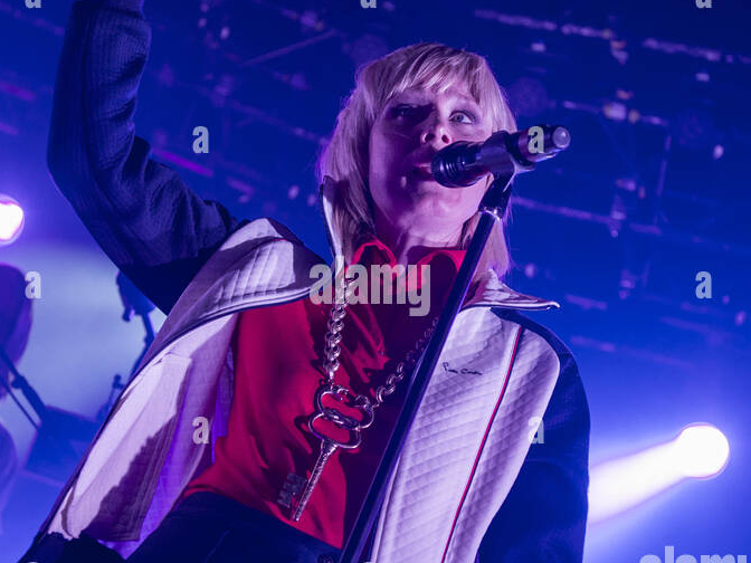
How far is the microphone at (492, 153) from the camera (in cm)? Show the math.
Edges: (430, 169), (570, 141)
Real size across the view ≈ 23.1 cm
Apparent size = √((570 - 430)² + (169 - 141)²) = 143 px
Focal length ≈ 940 px
Depth = focal length × real size / apparent size = 940 × 23.1 / 143 = 151.8 cm
